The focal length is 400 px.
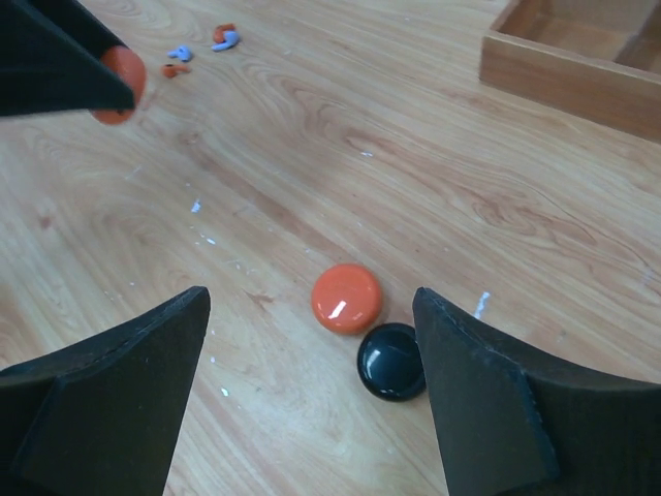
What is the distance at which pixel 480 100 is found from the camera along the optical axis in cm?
33.5

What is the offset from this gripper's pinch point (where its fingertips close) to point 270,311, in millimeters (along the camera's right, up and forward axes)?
(-37, -30, 155)

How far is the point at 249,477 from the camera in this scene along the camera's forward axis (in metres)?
0.260

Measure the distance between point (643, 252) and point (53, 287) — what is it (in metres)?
0.472

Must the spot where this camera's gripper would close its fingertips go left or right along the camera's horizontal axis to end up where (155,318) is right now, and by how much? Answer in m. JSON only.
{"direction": "left", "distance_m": 0.041}

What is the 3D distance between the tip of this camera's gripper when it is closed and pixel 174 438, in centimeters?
6.3

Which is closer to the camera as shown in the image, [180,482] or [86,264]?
[180,482]

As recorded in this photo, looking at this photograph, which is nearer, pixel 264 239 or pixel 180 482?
pixel 180 482

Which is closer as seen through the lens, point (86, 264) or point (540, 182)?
point (540, 182)

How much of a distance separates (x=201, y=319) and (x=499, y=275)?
0.207 meters

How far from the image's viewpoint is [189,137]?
403 mm

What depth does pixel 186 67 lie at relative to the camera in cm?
44.4

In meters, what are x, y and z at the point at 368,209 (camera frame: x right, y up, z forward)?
(0.032, 0.029, 0.319)

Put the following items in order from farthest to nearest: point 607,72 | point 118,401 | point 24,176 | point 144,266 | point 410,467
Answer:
point 24,176 → point 144,266 → point 607,72 → point 410,467 → point 118,401

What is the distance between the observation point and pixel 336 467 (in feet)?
0.820

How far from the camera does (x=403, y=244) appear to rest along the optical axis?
0.300 m

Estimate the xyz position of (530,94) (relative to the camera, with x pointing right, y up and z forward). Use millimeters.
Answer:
(162, 120, 318)

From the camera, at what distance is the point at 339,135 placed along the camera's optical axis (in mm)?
356

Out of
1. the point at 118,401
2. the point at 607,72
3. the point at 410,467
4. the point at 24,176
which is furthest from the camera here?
the point at 24,176

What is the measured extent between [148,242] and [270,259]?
0.123 meters

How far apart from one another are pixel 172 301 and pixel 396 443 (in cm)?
18.3

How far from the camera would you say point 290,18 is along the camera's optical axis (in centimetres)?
44.1

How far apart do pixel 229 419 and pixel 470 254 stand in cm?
20.4

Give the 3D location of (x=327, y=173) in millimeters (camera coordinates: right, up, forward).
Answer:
(0, 62, 343)

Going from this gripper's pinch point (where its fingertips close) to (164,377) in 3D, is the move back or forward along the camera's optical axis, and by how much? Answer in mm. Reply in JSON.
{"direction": "back", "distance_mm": 39}

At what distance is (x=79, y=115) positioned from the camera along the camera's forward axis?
46.5 cm

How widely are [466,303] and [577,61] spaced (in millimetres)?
181
